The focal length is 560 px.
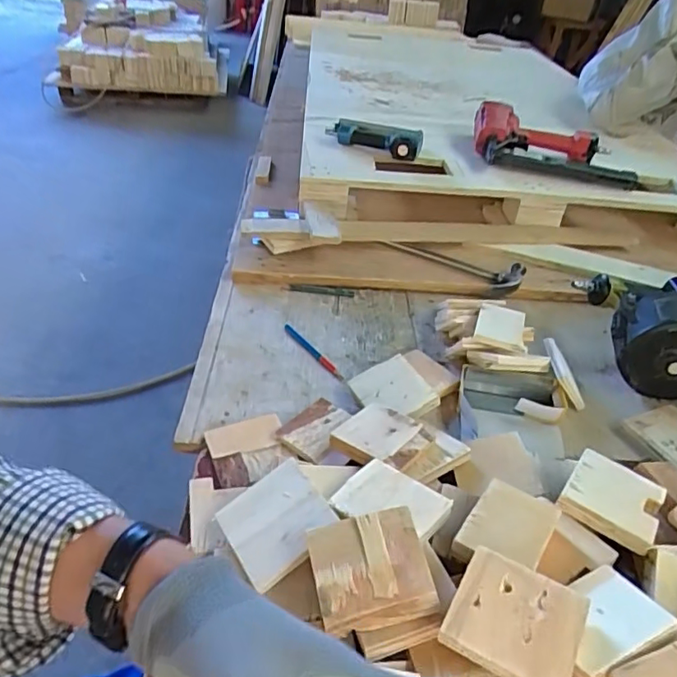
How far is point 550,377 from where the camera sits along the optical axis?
0.73m

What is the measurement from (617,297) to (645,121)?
1.10 m

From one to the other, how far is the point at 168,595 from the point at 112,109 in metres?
2.71

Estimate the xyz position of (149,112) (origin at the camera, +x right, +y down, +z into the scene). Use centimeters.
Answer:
(-85.0, -101.3, 251.1)

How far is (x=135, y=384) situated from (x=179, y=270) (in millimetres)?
581

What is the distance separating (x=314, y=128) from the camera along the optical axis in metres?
1.16

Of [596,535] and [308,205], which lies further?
[308,205]

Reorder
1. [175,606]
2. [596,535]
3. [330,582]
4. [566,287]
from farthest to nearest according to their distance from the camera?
[566,287] > [596,535] > [330,582] > [175,606]

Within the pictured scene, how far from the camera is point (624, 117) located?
4.819 ft

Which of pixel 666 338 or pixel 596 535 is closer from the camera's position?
pixel 596 535

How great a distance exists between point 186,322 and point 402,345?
42.88 inches

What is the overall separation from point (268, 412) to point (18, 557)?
0.39 metres

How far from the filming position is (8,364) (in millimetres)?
1591

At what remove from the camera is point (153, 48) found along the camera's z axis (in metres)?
2.27

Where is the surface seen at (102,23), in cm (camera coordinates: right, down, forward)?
(-98.9, -131.9, 234.1)

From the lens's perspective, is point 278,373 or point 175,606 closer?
point 175,606

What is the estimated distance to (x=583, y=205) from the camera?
42.57 inches

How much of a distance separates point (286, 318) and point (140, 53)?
1.98 metres

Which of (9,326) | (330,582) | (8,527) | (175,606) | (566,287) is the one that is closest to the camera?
(175,606)

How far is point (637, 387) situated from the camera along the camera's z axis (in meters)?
0.76

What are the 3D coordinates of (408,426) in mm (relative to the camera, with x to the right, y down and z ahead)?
(78, 97, 621)

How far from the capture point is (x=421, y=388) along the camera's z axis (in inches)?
26.53

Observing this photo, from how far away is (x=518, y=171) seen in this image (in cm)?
108.2
